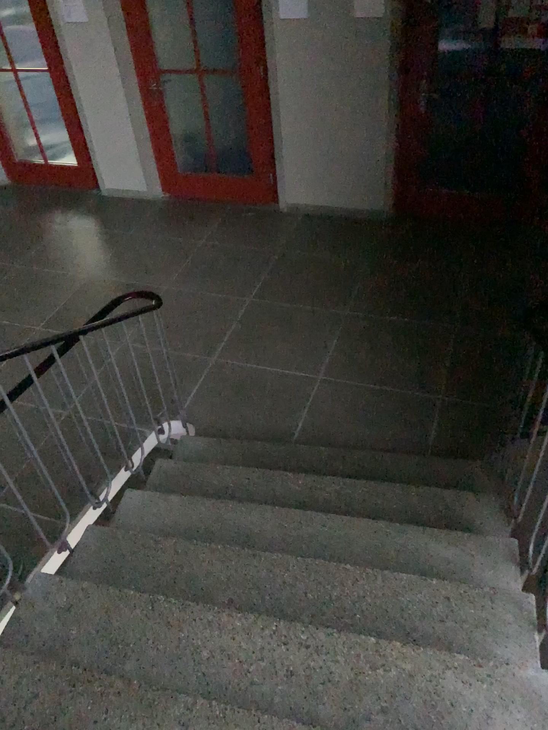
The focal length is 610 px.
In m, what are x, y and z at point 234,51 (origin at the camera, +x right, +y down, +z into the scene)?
(-0.30, -2.39, 4.74)

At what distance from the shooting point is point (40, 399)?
7.84 feet

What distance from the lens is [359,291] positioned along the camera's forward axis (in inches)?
173

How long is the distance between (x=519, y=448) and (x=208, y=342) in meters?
2.13

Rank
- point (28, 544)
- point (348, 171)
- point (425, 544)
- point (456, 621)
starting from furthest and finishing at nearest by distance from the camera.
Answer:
point (348, 171) > point (28, 544) > point (425, 544) > point (456, 621)

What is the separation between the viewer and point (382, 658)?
1725mm

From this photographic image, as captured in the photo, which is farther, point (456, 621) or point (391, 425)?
point (391, 425)

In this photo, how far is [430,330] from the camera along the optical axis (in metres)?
4.00

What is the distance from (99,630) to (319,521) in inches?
38.4

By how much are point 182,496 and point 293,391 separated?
118 centimetres

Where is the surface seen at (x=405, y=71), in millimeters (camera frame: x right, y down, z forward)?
(944, -2038, 4328)

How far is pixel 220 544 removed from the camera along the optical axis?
2.29 metres

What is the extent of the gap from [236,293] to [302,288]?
0.49 metres

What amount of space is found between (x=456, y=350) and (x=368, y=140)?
1.92 meters

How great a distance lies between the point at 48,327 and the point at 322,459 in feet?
7.41

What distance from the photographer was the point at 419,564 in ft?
7.18

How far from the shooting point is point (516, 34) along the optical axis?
4.03 m

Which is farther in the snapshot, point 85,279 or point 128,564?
point 85,279

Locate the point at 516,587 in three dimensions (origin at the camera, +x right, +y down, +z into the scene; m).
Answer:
(0.85, 0.80, 2.11)

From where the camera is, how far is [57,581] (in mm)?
2039

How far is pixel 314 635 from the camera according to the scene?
1.79 metres

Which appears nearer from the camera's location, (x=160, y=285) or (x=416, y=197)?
(x=160, y=285)

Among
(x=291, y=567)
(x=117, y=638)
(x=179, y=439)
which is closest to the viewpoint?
(x=117, y=638)
